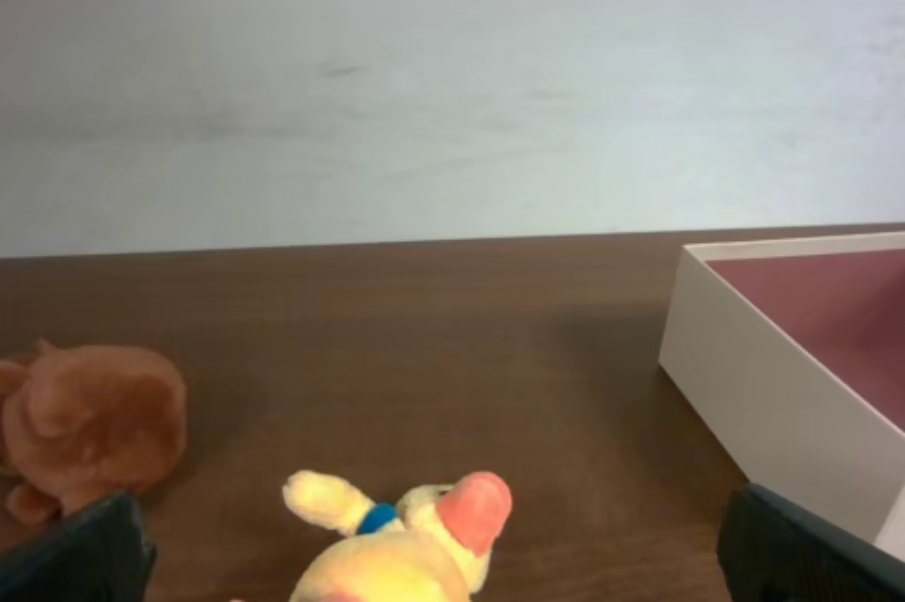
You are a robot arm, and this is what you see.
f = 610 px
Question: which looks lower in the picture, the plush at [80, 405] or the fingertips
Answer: the fingertips

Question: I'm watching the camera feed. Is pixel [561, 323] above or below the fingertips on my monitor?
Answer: above

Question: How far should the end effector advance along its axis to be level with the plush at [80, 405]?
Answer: around 16.6 centimetres

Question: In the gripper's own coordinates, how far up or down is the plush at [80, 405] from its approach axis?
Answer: down 9.8 centimetres

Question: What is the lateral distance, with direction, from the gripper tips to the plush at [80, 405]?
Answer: left 17.3 centimetres

